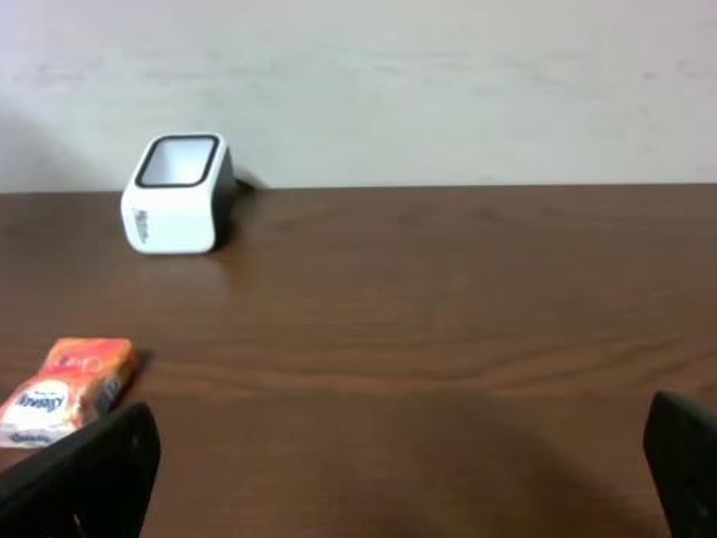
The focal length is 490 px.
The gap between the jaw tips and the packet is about 11 inches.
